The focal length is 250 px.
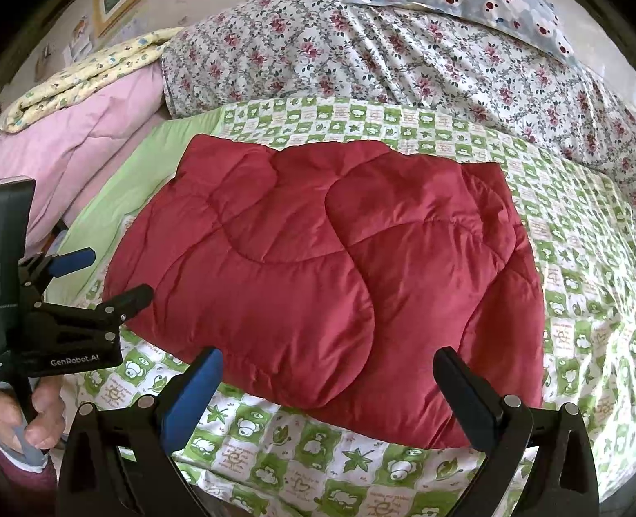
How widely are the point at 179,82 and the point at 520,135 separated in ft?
3.230

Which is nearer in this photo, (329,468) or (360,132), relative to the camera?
(329,468)

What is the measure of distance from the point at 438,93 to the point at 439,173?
1.357 feet

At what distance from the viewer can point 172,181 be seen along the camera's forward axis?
328 millimetres

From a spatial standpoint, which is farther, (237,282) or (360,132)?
(360,132)

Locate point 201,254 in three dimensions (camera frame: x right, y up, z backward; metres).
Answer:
(-0.108, 0.005, -0.216)

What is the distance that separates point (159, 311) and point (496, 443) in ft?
0.842

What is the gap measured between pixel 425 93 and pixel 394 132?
0.459ft

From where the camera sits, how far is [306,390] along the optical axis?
149 mm

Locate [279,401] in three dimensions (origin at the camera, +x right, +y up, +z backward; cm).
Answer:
(-2.9, -10.4, -16.3)

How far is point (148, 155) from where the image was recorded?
625 mm

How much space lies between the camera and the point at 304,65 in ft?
1.554

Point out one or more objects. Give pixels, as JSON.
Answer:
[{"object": "yellow printed blanket", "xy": [89, 77]}]

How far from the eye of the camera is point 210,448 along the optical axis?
19.6 centimetres

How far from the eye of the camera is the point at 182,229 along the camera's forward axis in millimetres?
243

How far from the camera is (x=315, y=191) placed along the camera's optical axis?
23.7cm

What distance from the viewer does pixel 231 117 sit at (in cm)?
60.8

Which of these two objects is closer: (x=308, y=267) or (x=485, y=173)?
(x=308, y=267)
